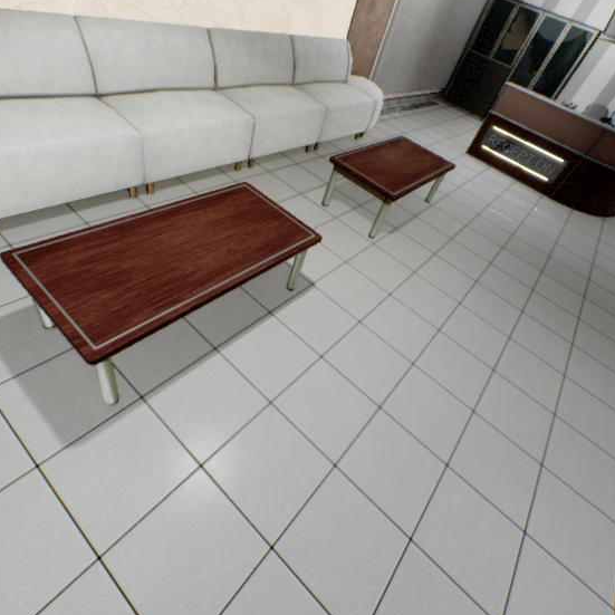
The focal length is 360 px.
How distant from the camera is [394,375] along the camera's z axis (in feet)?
8.29

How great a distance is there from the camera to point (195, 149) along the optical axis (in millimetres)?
3161

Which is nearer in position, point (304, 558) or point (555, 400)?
point (304, 558)

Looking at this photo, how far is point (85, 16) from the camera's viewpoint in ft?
8.88

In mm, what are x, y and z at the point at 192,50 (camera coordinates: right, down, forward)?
(-1081, -2424, 3259)

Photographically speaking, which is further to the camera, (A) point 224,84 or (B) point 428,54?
(B) point 428,54

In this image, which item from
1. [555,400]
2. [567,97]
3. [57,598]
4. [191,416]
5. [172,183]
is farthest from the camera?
[567,97]

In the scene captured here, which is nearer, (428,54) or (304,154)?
(304,154)

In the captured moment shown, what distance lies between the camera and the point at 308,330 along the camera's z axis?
8.53ft

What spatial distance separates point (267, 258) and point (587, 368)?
2979mm

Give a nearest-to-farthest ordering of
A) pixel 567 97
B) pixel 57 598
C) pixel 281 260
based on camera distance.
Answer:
pixel 57 598
pixel 281 260
pixel 567 97

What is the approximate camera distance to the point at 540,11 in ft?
22.2

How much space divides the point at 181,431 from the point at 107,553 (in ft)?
1.81

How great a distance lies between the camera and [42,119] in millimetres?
2383

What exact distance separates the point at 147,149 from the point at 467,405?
3.11 m

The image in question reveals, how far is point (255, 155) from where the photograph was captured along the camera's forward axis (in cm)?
382

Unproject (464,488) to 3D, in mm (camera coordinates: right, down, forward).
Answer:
(914, 1041, 2111)

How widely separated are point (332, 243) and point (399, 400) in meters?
1.62

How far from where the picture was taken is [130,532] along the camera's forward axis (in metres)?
1.60

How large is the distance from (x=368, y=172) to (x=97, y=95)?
242 centimetres

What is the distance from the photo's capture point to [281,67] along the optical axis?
4115mm

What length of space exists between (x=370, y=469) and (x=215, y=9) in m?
4.28

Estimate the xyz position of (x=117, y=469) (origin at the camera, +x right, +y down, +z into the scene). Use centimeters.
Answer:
(-89, 76, 174)
